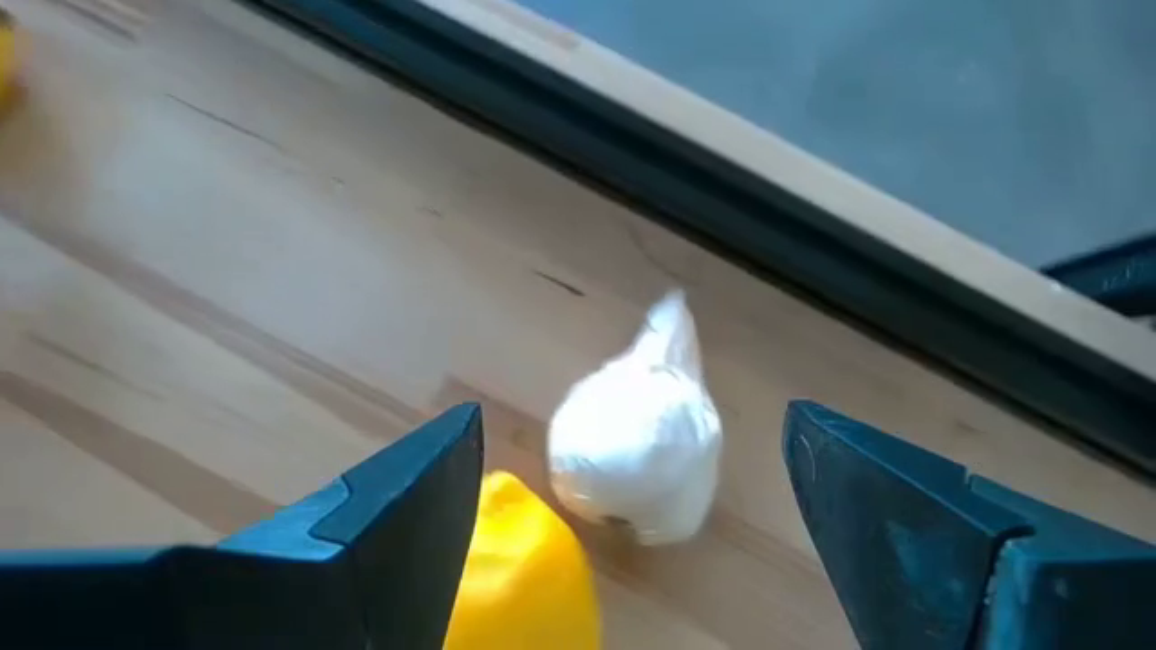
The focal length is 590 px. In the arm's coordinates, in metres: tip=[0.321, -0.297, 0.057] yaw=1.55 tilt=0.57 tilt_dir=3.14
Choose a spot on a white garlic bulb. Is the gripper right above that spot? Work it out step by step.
White garlic bulb: at (636, 432)
Where the gripper would land: (637, 430)
Error right in the image ≈ 0.000 m
Error up in the image ≈ 0.000 m
Image right, in the arm's axes = (cos(yaw), sin(yaw)) = (cos(1.55), sin(1.55)) = (0.021, 1.000)
Image up, in the arm's axes = (-sin(yaw), cos(yaw)) = (-1.000, 0.021)
Move = error right × image right + error up × image up = 0.000 × (0.021, 1.000) + 0.000 × (-1.000, 0.021) = (0.000, 0.000) m
Goal = tip + move = (0.321, -0.297) + (0.000, 0.000) = (0.321, -0.297) m
Length of the move = √(0.000² + 0.000²) = 0.000 m
Lined up (within 0.02 m)? 0.000 < 0.02, so yes
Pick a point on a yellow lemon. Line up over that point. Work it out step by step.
Yellow lemon: at (528, 602)
Where the gripper would land: (637, 430)
Error right in the image ≈ -0.023 m
Error up in the image ≈ -0.034 m
Image right, in the arm's axes = (cos(yaw), sin(yaw)) = (cos(1.55), sin(1.55)) = (0.021, 1.000)
Image up, in the arm's axes = (-sin(yaw), cos(yaw)) = (-1.000, 0.021)
Move = error right × image right + error up × image up = -0.023 × (0.021, 1.000) + (-0.034) × (-1.000, 0.021) = (0.034, -0.024) m
Goal = tip + move = (0.321, -0.297) + (0.034, -0.024) = (0.355, -0.321) m
Length of the move = √(0.034² + (-0.024)²) = 0.042 m
Already lined up (within 0.02 m)? 0.042 ≥ 0.02, so no
